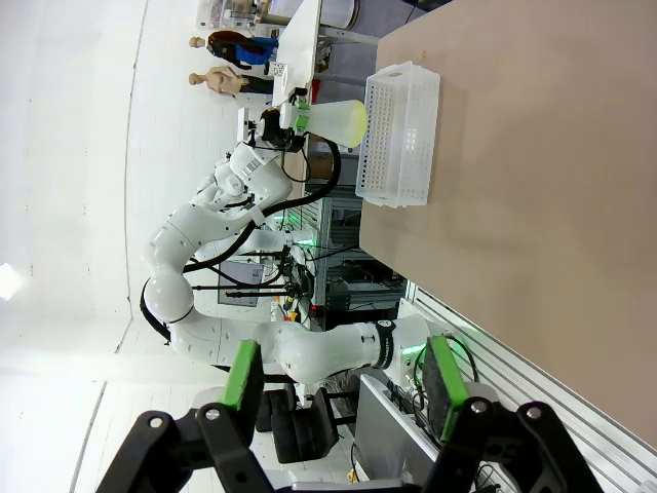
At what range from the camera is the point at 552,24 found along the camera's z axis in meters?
0.384

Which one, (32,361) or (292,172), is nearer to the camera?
(292,172)

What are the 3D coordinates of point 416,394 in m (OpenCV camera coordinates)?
(0.229, 0.375, 0.923)

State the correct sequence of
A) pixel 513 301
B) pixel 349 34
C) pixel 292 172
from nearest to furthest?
pixel 513 301, pixel 349 34, pixel 292 172

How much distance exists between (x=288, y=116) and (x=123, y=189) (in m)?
3.569

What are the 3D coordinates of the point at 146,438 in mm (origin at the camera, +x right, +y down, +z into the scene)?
(-51, 51, 85)

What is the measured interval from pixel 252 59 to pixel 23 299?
3.869m

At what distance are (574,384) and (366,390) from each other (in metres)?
0.826

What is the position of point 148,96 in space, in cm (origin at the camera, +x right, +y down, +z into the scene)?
(-189.5, -164.1, 331.2)

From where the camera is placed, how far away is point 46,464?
1.857 meters

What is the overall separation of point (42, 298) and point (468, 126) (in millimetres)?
4779

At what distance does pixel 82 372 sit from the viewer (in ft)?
9.776

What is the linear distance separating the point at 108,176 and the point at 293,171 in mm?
2674

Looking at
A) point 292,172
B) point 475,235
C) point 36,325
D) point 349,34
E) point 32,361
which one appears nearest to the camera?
point 475,235

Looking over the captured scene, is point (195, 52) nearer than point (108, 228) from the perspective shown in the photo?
Yes

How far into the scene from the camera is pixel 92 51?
2.935 meters

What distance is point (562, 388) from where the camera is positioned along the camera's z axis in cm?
53.0

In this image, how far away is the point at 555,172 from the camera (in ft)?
1.382

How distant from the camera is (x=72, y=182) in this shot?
3.304 m

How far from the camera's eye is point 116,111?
3.249 metres

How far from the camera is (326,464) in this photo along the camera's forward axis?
2522mm

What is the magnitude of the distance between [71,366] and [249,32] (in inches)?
158.09

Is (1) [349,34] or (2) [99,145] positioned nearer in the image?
(1) [349,34]
